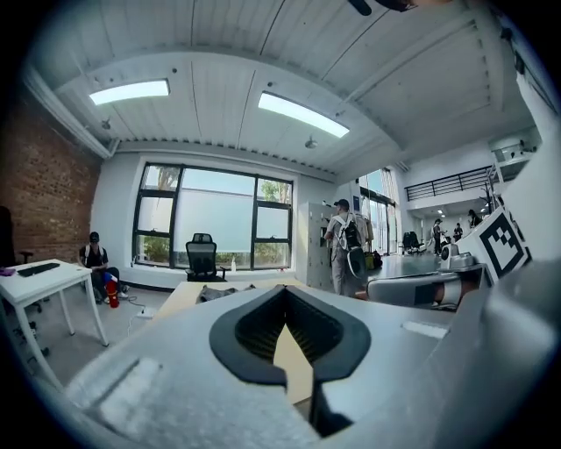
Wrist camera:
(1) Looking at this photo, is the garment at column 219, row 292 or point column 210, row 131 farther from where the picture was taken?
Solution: Point column 210, row 131.
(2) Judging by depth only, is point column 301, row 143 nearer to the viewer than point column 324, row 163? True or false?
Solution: True.
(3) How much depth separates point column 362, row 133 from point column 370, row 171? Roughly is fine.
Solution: About 0.7 m.
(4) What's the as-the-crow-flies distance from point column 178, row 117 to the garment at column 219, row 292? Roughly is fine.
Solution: About 2.5 m.
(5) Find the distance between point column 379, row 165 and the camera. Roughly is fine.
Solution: About 2.2 m.
